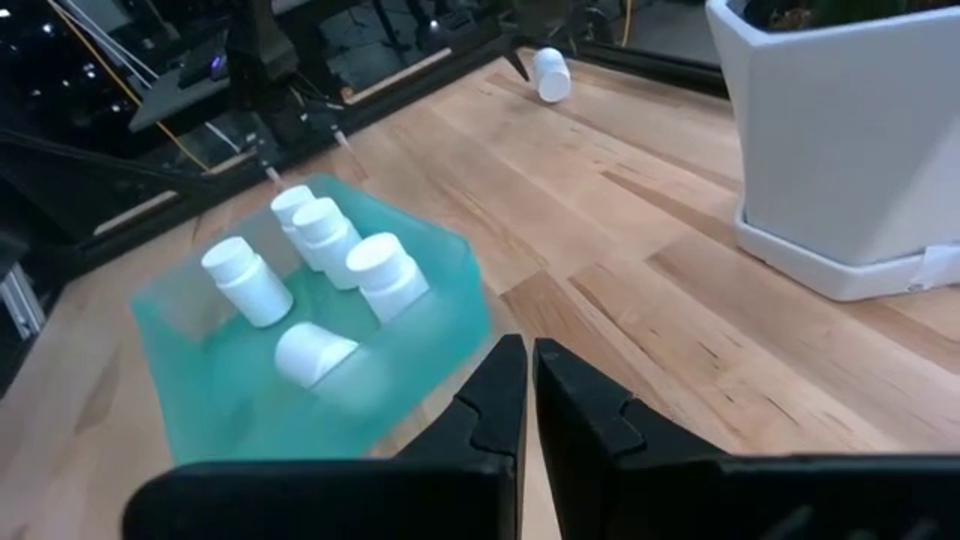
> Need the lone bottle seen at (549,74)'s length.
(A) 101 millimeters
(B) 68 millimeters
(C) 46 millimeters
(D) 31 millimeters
(B)
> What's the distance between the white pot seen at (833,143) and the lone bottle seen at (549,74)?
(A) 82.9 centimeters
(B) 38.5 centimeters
(B)
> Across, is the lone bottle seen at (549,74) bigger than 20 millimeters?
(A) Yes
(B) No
(A)
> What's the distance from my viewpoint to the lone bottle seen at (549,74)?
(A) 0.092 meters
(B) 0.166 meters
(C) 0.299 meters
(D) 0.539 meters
(D)
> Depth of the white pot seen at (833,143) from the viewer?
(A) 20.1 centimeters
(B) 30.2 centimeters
(A)
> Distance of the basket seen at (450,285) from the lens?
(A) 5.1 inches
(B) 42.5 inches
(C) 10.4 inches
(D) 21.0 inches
(C)
